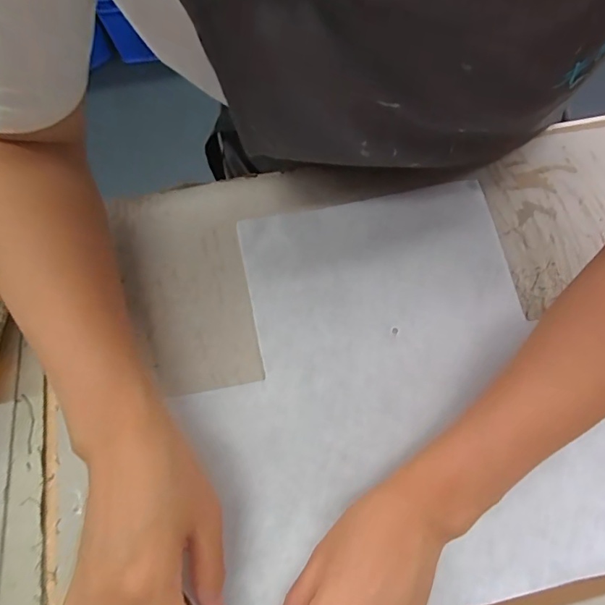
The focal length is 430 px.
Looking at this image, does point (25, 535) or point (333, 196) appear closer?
point (25, 535)

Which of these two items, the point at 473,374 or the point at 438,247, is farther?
the point at 438,247

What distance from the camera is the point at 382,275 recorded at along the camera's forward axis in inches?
13.39

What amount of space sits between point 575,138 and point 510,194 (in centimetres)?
8.5

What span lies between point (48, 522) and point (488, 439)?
0.943 ft

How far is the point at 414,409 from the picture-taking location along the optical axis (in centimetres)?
30.2

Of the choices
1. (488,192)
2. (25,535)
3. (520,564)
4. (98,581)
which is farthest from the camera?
(488,192)

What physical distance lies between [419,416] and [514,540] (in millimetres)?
102

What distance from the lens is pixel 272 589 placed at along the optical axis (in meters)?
0.267

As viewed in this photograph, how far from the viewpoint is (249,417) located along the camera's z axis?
0.311m

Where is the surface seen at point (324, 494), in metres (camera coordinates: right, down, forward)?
(0.017, 0.131, 0.282)

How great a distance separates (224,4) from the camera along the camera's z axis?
20.6cm

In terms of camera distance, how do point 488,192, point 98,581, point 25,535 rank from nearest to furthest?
point 98,581 → point 25,535 → point 488,192

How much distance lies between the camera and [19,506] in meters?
0.304

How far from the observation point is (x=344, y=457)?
0.958 ft

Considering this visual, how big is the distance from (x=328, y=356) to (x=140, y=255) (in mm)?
172

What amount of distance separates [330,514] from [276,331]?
0.451 ft

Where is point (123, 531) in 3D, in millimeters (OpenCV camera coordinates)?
(-89, 118, 225)

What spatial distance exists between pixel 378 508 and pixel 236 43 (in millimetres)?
247

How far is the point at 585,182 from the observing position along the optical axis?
354 mm

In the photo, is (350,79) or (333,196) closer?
(350,79)

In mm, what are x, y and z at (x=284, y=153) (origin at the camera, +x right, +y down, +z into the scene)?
(-8, -97, 298)

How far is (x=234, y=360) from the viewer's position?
33.0cm
